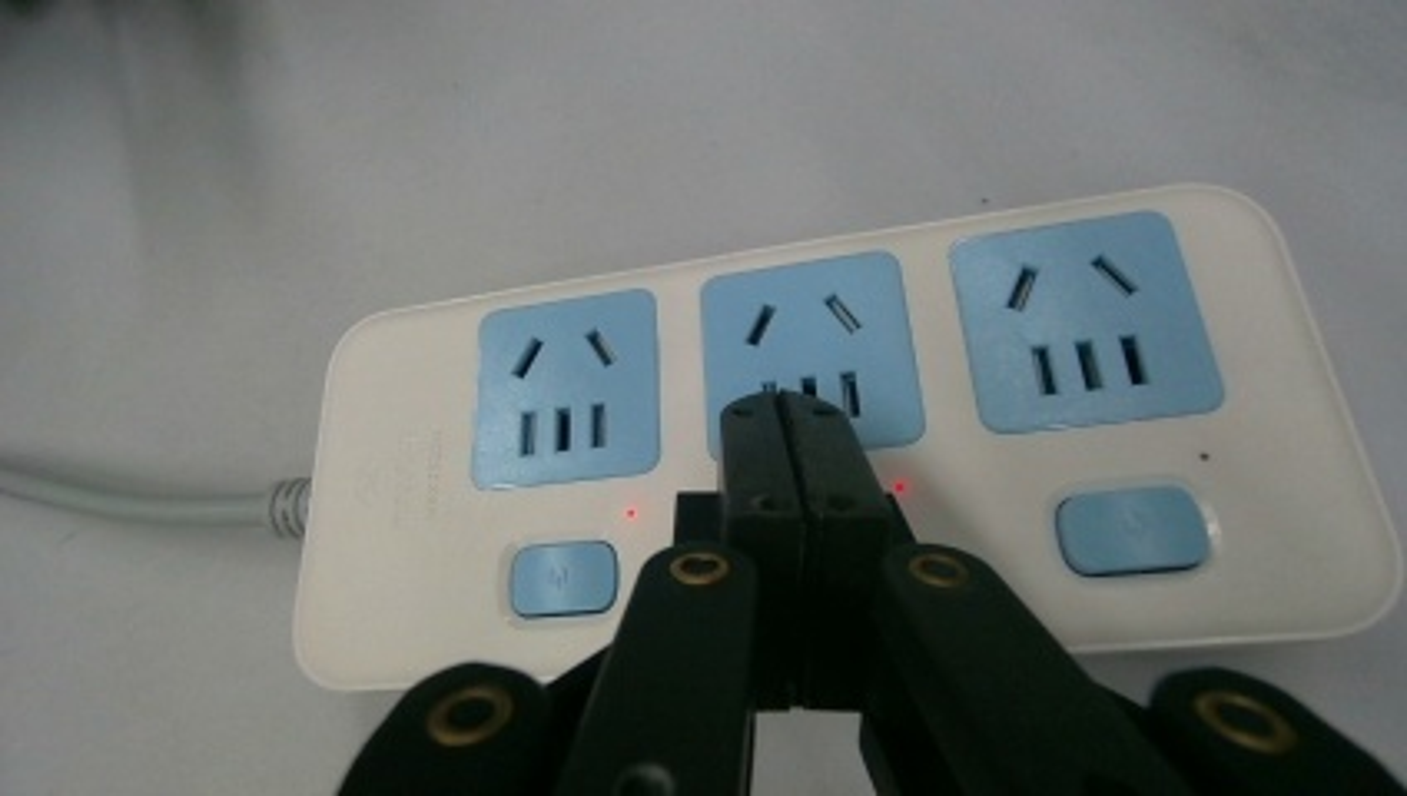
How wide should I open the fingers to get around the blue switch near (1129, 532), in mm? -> 11 mm or so.
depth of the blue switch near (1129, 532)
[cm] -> 9.9 cm or so.
